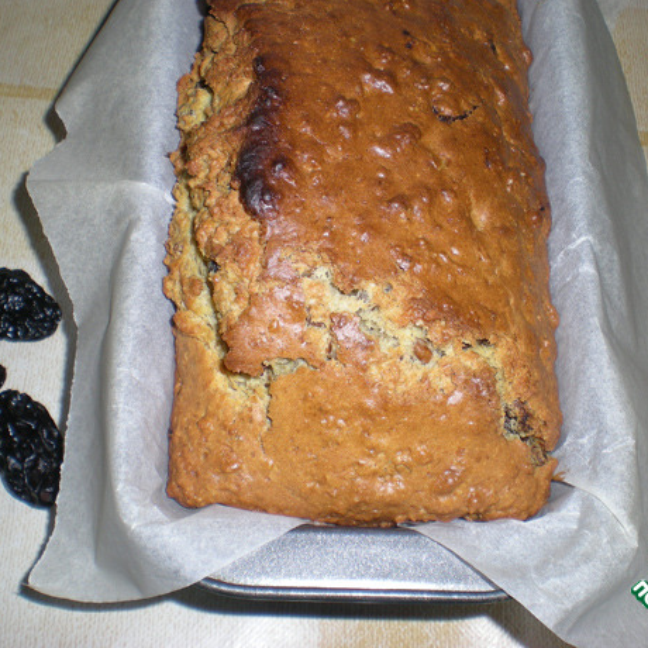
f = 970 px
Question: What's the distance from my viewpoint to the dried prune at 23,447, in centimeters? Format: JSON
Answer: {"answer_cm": 29.2}

